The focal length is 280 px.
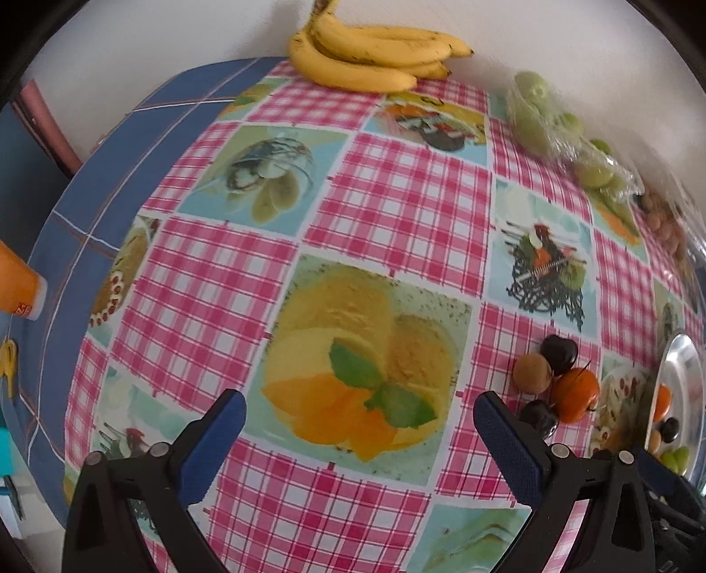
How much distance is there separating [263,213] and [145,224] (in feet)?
0.39

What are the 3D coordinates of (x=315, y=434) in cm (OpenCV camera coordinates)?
(-2.1, 8.1, 13.4)

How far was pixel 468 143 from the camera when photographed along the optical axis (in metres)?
0.22

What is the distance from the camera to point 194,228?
7.24 inches

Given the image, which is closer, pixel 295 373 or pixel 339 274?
pixel 295 373

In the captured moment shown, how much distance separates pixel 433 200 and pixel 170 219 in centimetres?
21.2

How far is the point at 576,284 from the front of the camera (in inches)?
6.78

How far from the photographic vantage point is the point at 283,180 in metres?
0.20

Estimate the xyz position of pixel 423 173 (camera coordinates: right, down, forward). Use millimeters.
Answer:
(56, -93, 204)

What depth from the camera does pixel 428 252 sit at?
6.98 inches

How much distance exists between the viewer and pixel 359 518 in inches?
4.48

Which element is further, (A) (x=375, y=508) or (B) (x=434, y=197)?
(B) (x=434, y=197)

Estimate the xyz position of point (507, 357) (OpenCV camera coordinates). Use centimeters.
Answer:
(9.9, 4.4, 15.1)

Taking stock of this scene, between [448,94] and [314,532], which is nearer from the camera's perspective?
[314,532]

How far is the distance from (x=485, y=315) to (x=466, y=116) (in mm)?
234

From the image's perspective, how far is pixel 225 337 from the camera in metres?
0.15

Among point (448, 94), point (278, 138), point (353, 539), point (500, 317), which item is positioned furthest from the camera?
point (448, 94)

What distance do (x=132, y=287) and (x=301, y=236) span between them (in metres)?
0.14

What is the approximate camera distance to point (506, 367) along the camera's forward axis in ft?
0.49

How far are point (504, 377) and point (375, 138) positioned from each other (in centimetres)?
21.6

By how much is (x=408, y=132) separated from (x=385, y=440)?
250 mm

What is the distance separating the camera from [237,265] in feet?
0.56

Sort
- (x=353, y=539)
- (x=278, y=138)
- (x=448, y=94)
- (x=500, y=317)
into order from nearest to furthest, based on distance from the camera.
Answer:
(x=353, y=539), (x=500, y=317), (x=278, y=138), (x=448, y=94)
